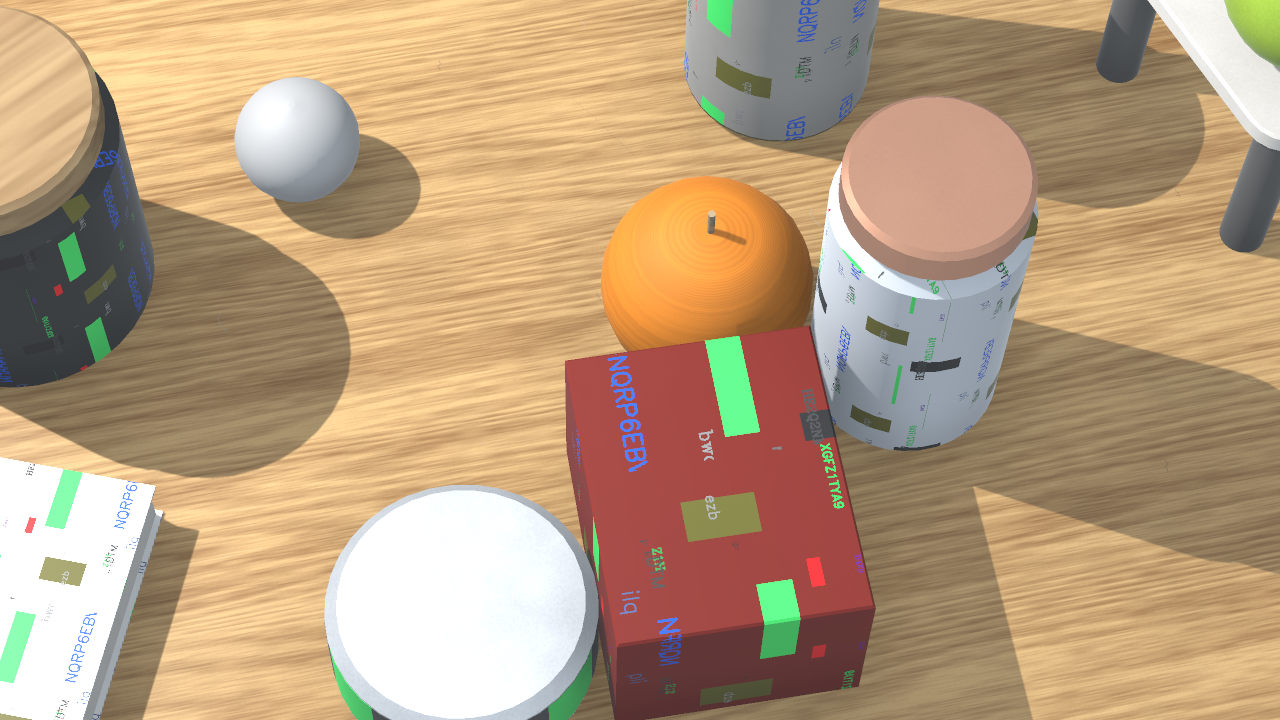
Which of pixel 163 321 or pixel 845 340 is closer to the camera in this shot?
pixel 845 340

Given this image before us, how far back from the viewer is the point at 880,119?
0.842 m

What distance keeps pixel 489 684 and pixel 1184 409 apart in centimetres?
25.9

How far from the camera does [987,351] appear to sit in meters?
0.878

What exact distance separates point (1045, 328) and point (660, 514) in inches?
7.05

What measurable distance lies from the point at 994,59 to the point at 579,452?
0.245 metres

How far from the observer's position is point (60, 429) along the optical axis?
927mm

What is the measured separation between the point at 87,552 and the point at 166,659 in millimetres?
42

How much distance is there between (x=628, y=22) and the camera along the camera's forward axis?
101.1 centimetres

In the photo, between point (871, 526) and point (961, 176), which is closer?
point (961, 176)

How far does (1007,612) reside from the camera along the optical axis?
900 millimetres

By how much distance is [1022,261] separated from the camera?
84.2 cm

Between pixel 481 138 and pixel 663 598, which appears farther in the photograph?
pixel 481 138

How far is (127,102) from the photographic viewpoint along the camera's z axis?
991mm

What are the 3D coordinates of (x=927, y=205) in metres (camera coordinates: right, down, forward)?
(0.085, -0.046, 0.827)

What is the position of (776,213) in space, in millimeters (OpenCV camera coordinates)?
(44, -48, 906)

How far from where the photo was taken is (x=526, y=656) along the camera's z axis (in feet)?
2.795
